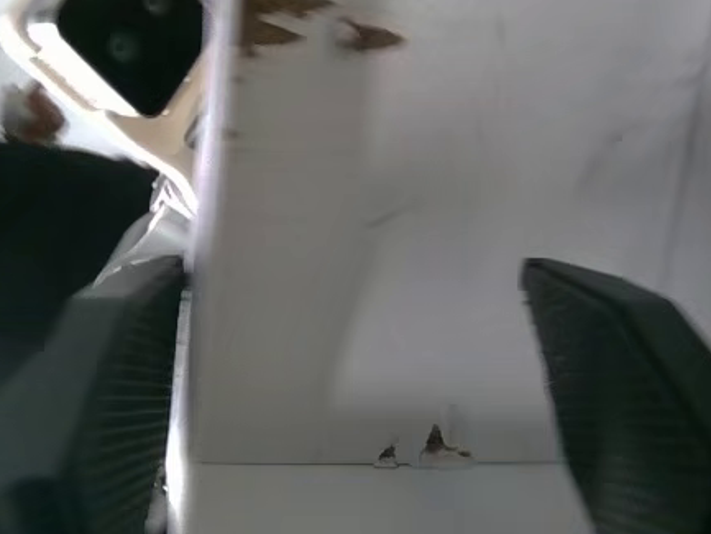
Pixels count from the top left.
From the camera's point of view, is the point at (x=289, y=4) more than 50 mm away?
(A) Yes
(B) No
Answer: (A) Yes
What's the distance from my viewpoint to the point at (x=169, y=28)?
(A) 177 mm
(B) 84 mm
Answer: (A) 177 mm
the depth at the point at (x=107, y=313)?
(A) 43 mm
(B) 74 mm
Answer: (B) 74 mm
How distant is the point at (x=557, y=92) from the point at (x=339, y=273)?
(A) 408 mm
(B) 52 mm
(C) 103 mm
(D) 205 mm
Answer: (B) 52 mm
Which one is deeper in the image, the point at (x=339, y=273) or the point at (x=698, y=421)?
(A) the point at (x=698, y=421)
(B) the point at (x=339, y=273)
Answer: (B) the point at (x=339, y=273)
